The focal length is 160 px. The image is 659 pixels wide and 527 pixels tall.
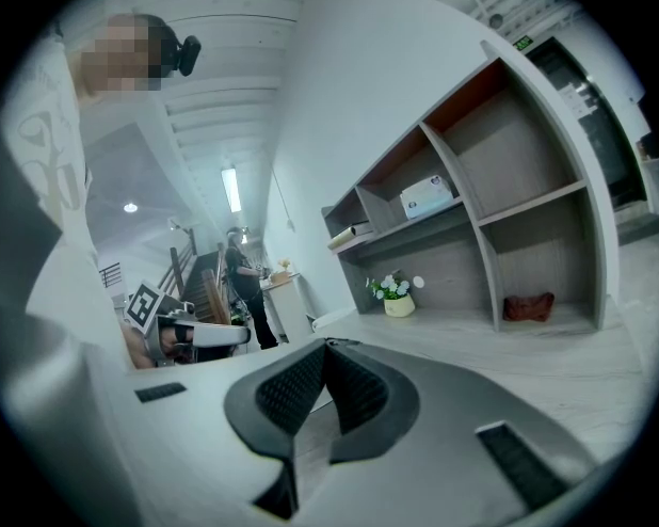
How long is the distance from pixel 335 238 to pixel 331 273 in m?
0.622

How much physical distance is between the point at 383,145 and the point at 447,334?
68.9cm

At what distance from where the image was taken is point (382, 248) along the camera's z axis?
2.359ft

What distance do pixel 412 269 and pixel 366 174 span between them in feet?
1.337

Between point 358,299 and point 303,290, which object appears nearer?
point 358,299

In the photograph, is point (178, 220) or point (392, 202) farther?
point (178, 220)

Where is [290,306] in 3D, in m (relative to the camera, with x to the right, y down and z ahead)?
(-0.423, 0.473, 1.696)

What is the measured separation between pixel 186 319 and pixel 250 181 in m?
2.890

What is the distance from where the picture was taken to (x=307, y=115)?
2.777 feet

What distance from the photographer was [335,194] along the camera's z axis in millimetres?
912

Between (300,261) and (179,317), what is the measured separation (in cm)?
179.9

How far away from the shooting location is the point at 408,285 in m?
0.601

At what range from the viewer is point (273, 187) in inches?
80.36

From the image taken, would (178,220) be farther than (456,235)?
Yes

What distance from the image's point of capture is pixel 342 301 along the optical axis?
1295 millimetres

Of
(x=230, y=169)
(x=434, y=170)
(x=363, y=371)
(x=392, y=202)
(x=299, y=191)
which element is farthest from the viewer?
(x=230, y=169)

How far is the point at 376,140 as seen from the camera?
0.538 m

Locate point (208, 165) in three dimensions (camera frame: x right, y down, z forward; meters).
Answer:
(-1.711, -1.376, 1.721)

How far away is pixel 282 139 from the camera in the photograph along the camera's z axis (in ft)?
4.257

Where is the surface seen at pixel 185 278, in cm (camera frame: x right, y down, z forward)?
(-365.6, 42.0, 323.8)

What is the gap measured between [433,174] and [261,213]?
3410mm

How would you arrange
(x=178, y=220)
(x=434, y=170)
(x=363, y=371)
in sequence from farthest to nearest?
(x=178, y=220)
(x=434, y=170)
(x=363, y=371)

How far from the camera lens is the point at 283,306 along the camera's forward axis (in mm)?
1664
